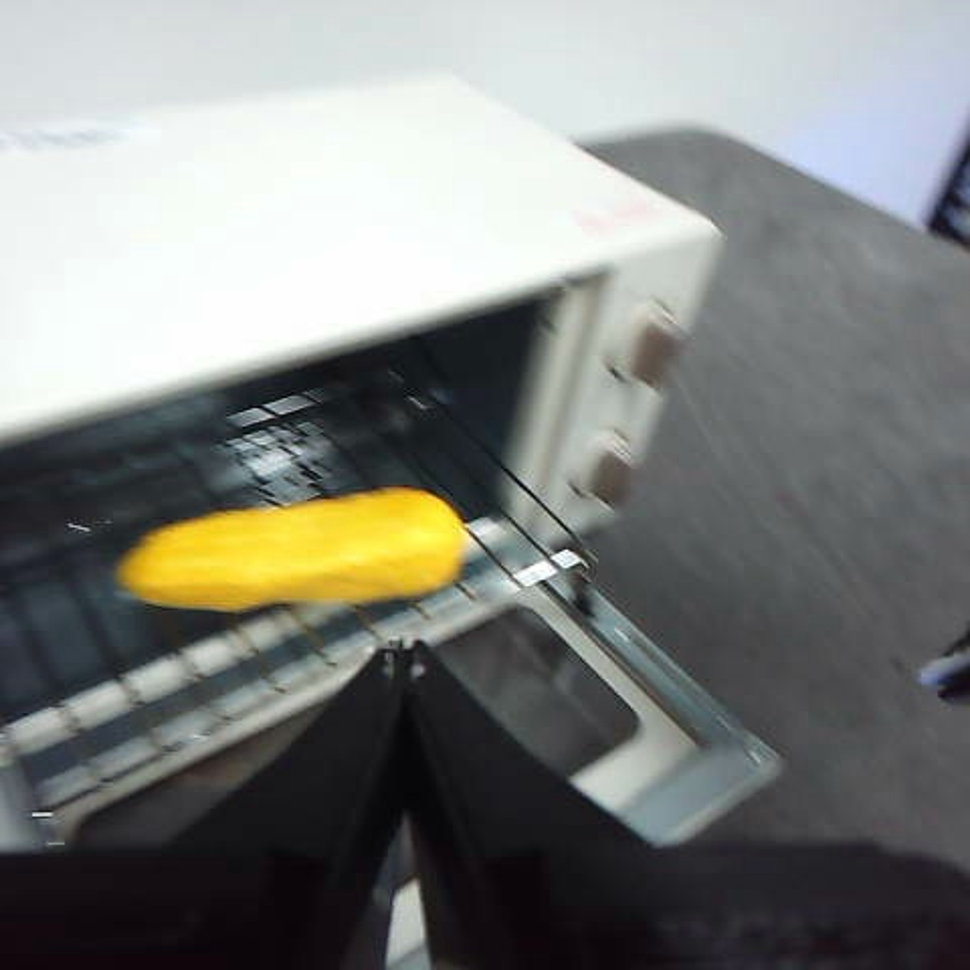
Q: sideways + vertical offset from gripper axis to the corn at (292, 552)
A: left: 4.4 cm, down: 7.7 cm
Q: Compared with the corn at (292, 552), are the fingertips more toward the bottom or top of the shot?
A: bottom
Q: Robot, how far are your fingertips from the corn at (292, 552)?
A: 23.5 cm
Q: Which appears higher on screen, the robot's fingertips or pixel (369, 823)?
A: the robot's fingertips
